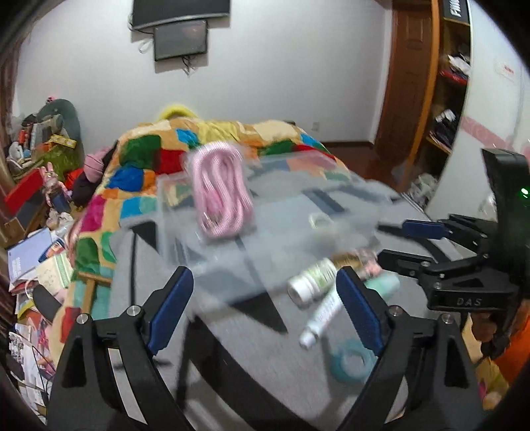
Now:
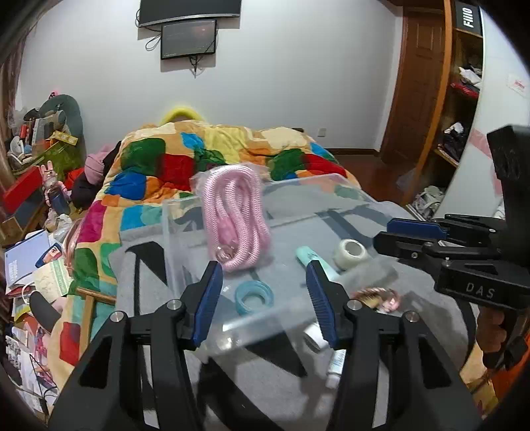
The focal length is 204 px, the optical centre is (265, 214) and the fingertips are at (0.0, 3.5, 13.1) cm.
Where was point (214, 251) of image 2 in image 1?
[202, 220]
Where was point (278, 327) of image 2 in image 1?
[261, 287]
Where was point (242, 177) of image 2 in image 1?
[226, 155]
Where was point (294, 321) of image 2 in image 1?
[276, 282]
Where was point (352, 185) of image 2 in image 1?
[340, 169]
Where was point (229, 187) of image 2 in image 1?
[215, 163]
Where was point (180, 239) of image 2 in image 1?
[174, 216]
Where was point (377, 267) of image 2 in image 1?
[359, 235]
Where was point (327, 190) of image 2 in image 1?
[316, 174]
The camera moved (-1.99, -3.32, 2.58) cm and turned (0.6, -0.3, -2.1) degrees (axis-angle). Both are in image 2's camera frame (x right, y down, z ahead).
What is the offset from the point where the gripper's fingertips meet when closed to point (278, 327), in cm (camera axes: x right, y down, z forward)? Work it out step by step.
In image 1: (261, 287)
Lens distortion: too large to triangulate
Depth by eye ~ 16.4 cm
Right of the camera ~ 1.2 cm
Down from the camera ~ 10.2 cm
From the fingertips = (right, down, depth) - fingertips = (1.2, 10.2, 16.4) - (0.0, 3.5, 13.1) = (1.2, 6.7, 3.3) cm
Between the fingers? no
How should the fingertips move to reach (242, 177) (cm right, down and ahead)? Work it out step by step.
In image 1: (226, 155)
Lens distortion: too large to triangulate
Depth by eye ~ 22.2 cm
Right of the camera = (x - centre x) * depth / focal length = (242 - 265) * 22.2 / 204 = -2.5 cm
Down from the camera = (y - centre y) * depth / focal length = (177 - 214) * 22.2 / 204 = -4.0 cm
From the fingertips = (right, down, depth) - fingertips = (-2.5, -4.0, 22.2) - (0.0, 3.5, 13.1) = (-2.5, -7.5, 9.1) cm
Between the fingers? no
